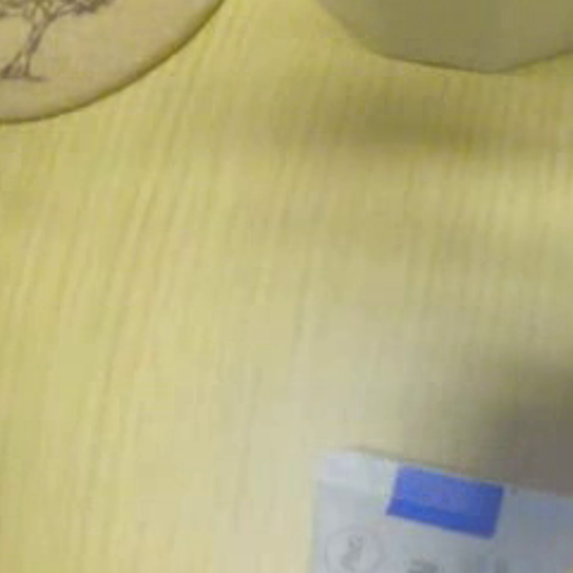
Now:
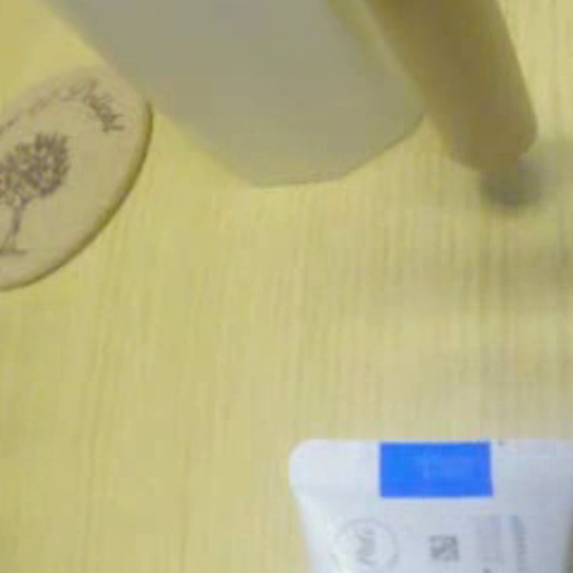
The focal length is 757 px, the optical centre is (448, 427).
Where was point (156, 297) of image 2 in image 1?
[225, 162]
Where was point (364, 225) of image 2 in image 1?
[514, 131]
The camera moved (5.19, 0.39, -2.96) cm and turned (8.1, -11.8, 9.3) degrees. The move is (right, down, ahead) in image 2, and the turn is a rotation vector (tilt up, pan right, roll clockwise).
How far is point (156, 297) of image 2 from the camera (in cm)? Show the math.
Match in image 1: (225, 162)
Lens distortion: too large to triangulate
Estimated depth ≈ 17.8 cm
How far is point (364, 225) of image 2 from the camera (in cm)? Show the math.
Match in image 1: (514, 131)
Lens distortion: too large to triangulate
Estimated depth ≈ 17.0 cm
